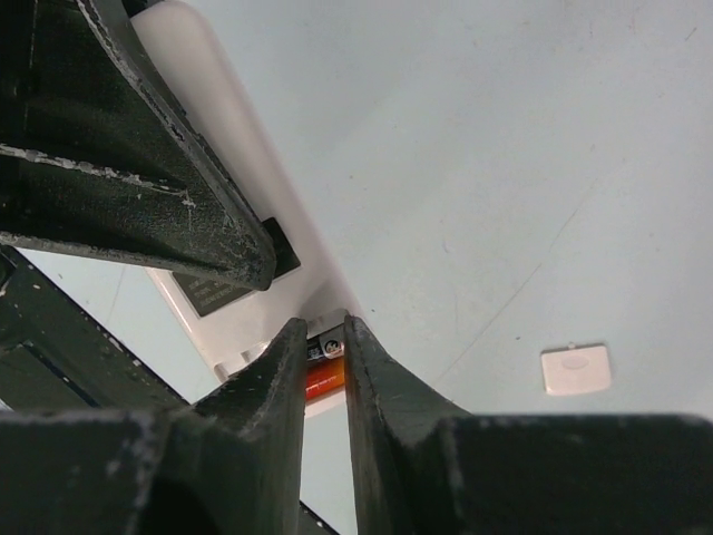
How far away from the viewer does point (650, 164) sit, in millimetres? Close to 360 millimetres.
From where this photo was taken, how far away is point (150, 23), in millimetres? Roughly 121 millimetres.
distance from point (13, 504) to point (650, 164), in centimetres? ~41.5 centimetres
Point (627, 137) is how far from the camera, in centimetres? Roughly 35.8 centimetres.
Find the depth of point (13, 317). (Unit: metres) I'd estimate 0.399 metres.
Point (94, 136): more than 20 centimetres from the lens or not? no
